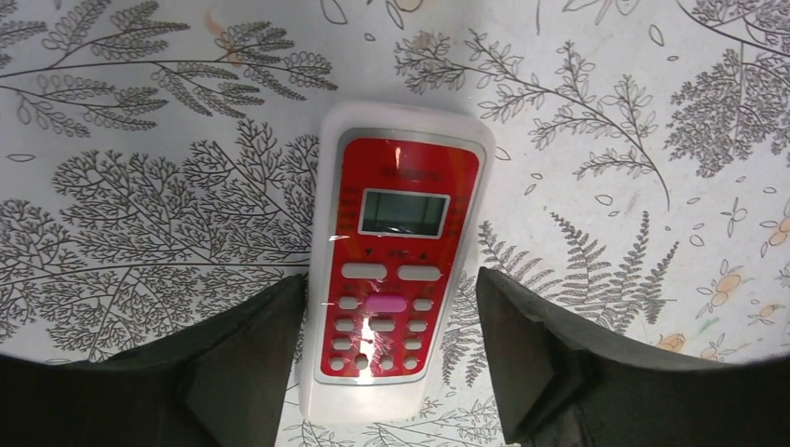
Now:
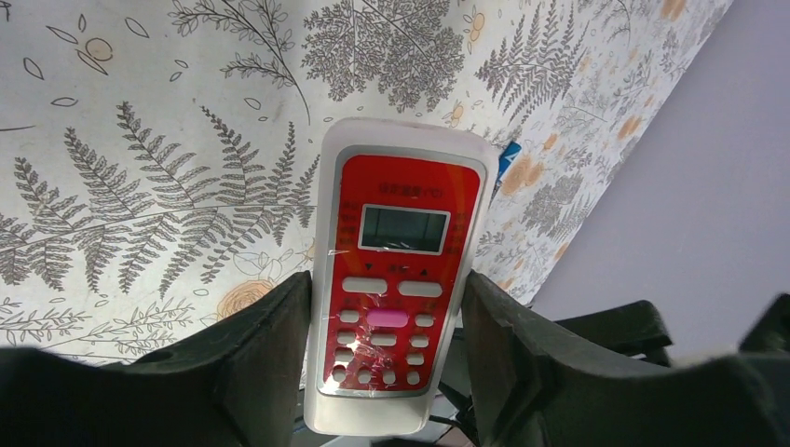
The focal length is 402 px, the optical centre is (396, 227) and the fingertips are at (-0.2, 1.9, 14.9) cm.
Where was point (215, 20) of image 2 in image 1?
[572, 125]
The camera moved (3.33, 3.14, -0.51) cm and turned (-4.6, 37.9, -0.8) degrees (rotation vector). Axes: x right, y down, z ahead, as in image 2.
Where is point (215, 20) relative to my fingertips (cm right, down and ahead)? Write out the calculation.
In image 1: (572, 125)
Lens distortion: small
With the camera's turn undone = (572, 125) rotated by (4.6, -37.9, 0.8) degrees = (296, 96)
Shift in x = 296 - 215 = 81 px
Pixels from centre = 296 - 396 = -100 px
Depth = (focal length * move right - pixels from centre * move ahead) / shift = (402 * 3.33 - (-100) * (-0.51)) / 81 = (1338.66 - 51) / 81 = 1287.66 / 81 = 15.9 cm
Right of the camera: about -7.3 cm
Down from the camera: about -8.3 cm
Offset = (right, down, depth) - fingertips = (-7.3, -8.3, 15.9) - (-0.2, 1.9, 14.9) = (-7.1, -10.2, 1.0) cm
Between the fingers? no
